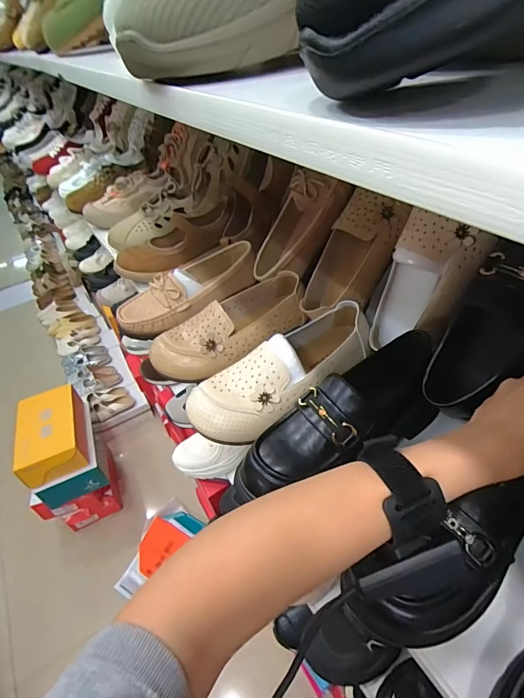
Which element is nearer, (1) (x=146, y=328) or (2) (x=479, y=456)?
(2) (x=479, y=456)

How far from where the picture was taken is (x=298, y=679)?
3.571 ft

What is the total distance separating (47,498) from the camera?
1.281m

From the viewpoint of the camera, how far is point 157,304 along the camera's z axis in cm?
56.7

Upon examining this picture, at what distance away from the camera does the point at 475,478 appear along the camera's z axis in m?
0.225

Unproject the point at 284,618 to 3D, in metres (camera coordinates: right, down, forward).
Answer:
(0.043, 0.514, 0.744)

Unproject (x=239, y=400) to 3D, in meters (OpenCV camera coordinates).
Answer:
(-0.024, 0.056, 0.420)

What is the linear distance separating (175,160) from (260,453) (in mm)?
688

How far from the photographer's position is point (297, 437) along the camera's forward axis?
37.5 centimetres

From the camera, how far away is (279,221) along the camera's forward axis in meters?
0.579

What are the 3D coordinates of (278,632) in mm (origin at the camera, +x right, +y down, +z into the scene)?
(31, 536, 736)

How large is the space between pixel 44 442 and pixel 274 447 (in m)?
1.131

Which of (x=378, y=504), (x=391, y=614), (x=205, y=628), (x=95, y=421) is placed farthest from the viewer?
(x=95, y=421)

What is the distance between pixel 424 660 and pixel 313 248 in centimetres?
46.2

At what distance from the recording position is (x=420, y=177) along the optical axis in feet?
0.368

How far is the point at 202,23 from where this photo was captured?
0.684ft

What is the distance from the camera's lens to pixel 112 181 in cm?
94.9

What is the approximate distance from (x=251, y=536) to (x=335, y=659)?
17.22 inches

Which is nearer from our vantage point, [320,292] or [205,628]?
[205,628]

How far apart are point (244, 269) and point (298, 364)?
0.226 metres

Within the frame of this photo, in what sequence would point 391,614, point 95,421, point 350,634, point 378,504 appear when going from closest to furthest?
point 378,504 → point 391,614 → point 350,634 → point 95,421

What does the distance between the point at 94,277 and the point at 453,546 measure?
52.28 inches

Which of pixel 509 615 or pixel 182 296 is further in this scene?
pixel 182 296
